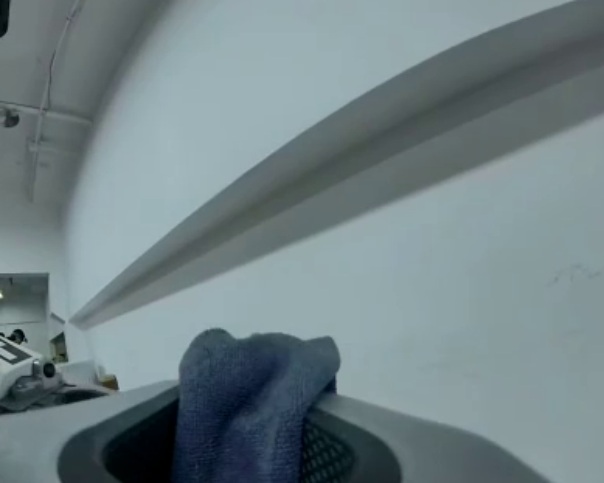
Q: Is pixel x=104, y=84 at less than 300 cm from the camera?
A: Yes
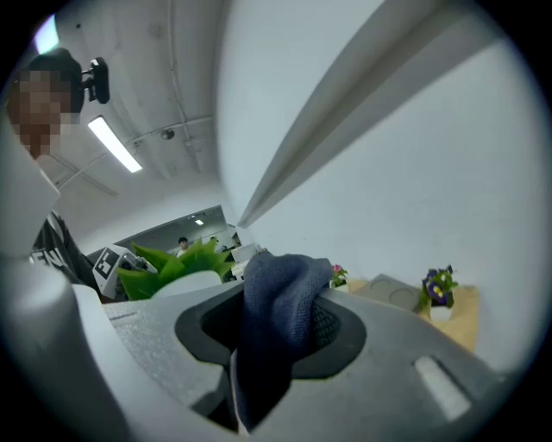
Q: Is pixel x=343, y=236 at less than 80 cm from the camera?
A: Yes
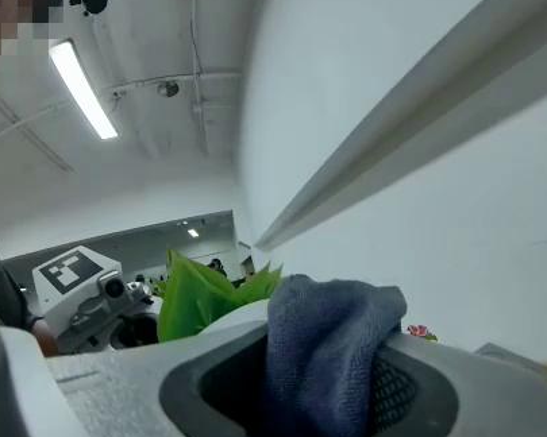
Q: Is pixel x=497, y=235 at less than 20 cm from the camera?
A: No
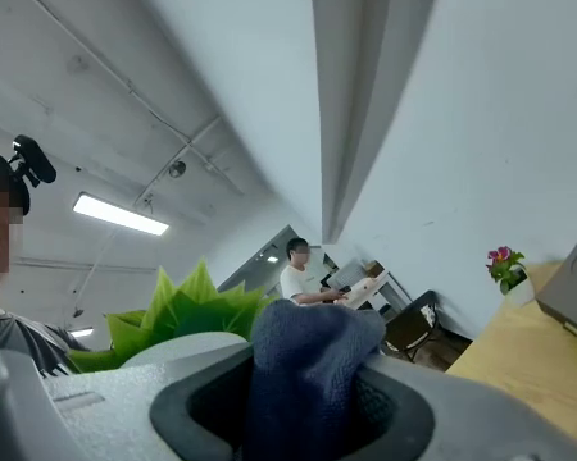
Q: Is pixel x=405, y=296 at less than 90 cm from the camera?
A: No
